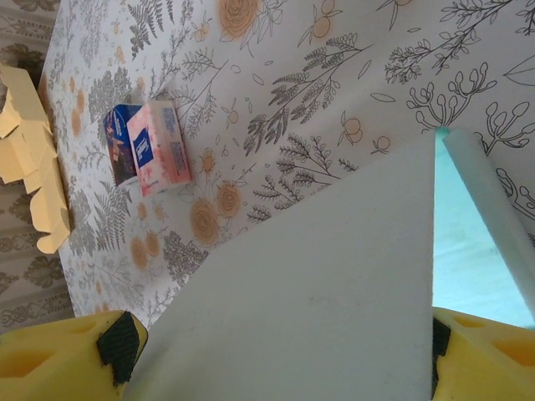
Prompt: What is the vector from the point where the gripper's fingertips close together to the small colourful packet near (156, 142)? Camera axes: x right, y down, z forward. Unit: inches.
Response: (-3.8, -3.3, 7.0)

